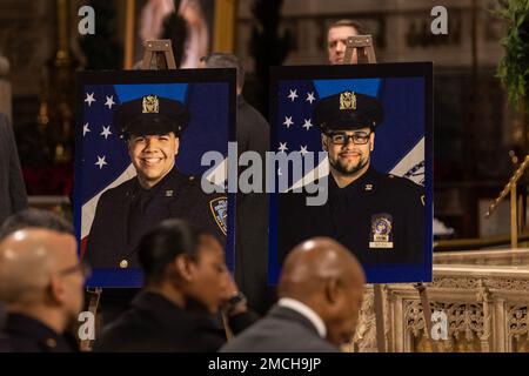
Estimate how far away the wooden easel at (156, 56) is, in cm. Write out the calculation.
Opposite edges: (141, 63), (176, 63)
Real span: about 16.1 cm
Span in pixels = 176 - 141 = 35 px
Focal length: about 2660 px
Distance = focal length * real span / span in pixels = 2660 * 16.1 / 35 = 1223.6 cm
